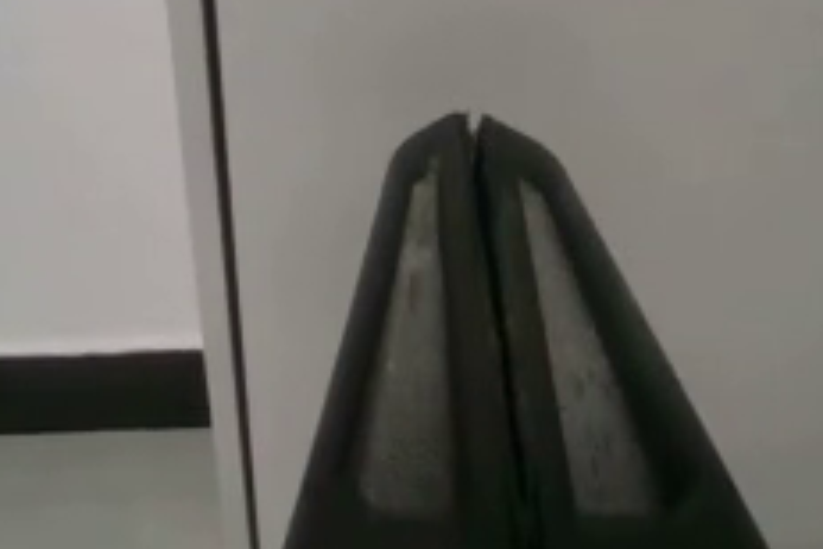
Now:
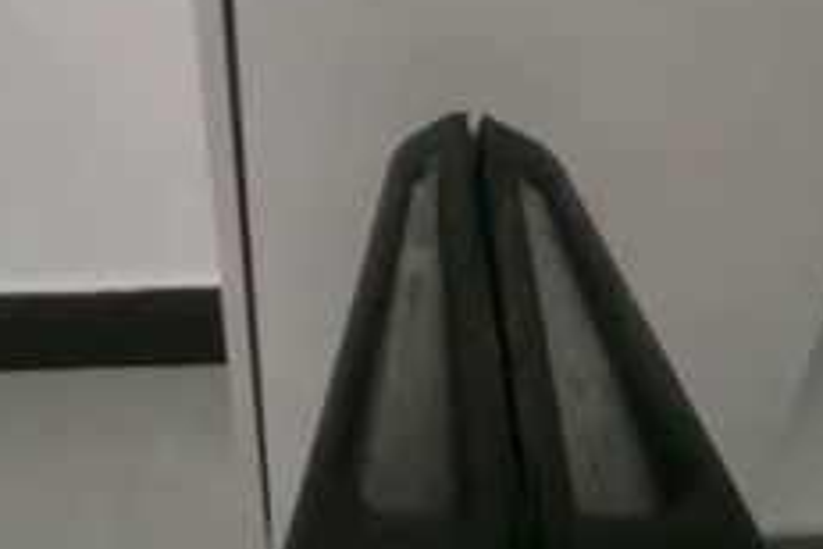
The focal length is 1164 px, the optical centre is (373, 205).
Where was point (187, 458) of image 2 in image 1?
[176, 536]
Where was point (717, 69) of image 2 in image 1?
[774, 181]
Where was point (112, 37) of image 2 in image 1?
[96, 93]
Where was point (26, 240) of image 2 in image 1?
[6, 303]
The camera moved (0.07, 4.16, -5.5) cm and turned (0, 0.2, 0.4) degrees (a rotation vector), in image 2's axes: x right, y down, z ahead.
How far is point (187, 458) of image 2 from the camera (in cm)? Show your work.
Same point in image 1: (176, 536)
Lens distortion: small
Corrected for the turn = (176, 536) rotated by (0, -0.2, -0.4) degrees = (174, 538)
Shift in y = 538 - 458 = 80 px
Pixels from centre = 538 - 205 = 333 px
Depth = (focal length · move down - pixels from centre · move ahead) / shift = (1164 · 4.16 - 333 · (-5.5)) / 80 = (4842.24 - (-1831.5)) / 80 = 6673.74 / 80 = 83.4 cm
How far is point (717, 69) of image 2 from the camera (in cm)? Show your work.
Same point in image 1: (774, 181)
Lens distortion: small
Corrected for the turn = (774, 181) rotated by (0, -0.2, -0.4) degrees = (769, 178)
Shift in y = 178 - 69 = 109 px
Pixels from centre = 178 - 205 = -27 px
Depth = (focal length · move down - pixels from centre · move ahead) / shift = (1164 · 4.16 - (-27) · (-5.5)) / 109 = (4842.24 - 148.5) / 109 = 4693.74 / 109 = 43.1 cm
